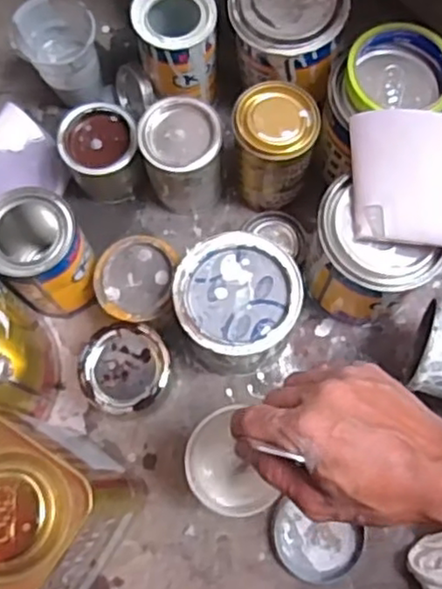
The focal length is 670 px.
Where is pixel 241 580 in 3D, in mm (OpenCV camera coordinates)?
(18, 239, 585)

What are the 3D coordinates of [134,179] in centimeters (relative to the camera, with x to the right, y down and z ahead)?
(-8.8, -11.7, 67.0)

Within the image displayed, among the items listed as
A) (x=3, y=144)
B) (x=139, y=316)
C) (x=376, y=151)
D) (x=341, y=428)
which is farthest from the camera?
(x=3, y=144)

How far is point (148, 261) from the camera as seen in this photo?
0.58 metres

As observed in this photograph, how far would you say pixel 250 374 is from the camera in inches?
24.51

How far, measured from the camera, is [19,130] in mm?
686

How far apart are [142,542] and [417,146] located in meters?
0.40

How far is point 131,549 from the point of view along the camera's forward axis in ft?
1.95

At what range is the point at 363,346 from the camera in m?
0.63

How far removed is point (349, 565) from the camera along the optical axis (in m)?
0.58

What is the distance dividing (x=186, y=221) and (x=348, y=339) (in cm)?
19.8

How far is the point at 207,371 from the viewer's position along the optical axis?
24.73 inches

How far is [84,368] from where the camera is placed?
0.56 meters

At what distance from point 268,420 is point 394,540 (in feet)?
0.90

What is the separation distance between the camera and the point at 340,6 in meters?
0.56

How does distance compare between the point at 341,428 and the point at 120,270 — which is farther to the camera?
the point at 120,270

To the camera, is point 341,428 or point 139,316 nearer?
point 341,428

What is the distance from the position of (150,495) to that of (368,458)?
29.3cm

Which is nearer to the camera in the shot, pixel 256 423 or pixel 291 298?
pixel 256 423

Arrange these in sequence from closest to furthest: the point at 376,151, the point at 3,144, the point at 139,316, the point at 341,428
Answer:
the point at 341,428 → the point at 376,151 → the point at 139,316 → the point at 3,144

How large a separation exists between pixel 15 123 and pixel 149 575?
1.479 ft

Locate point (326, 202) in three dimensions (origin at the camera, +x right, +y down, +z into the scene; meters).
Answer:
(0.084, -0.073, 0.520)

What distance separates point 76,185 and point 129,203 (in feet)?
0.18
